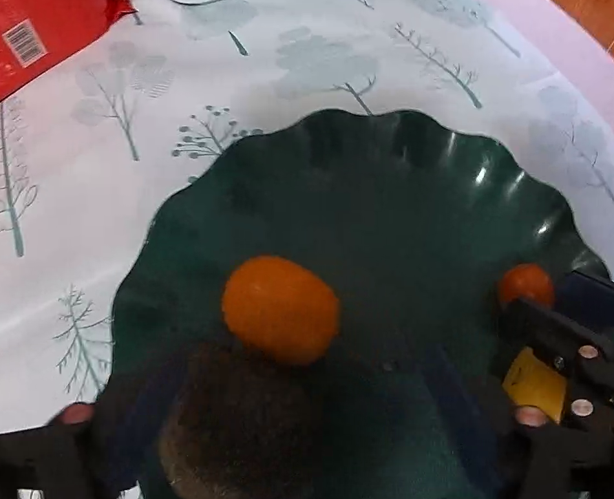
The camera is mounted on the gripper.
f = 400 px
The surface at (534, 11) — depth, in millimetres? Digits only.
289

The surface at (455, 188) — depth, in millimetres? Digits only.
192

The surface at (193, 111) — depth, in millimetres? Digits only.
223

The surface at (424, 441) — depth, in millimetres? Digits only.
155

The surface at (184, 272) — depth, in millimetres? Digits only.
166

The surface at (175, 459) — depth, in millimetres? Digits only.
107

